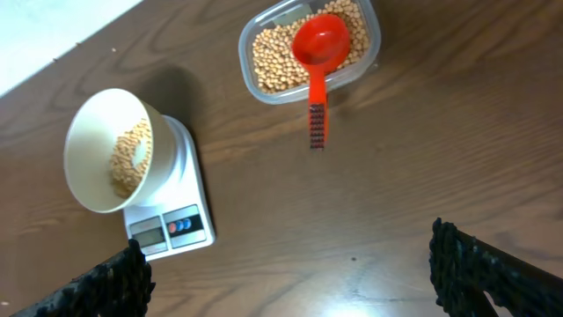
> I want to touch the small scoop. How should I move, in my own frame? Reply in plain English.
4.8 centimeters to the right, 5.6 centimeters up and 29.2 centimeters forward in the hand's frame.
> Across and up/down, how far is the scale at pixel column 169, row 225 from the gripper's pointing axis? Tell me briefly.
Shift 16.6 centimeters to the left and 20.0 centimeters down.
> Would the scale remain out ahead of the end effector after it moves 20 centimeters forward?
yes
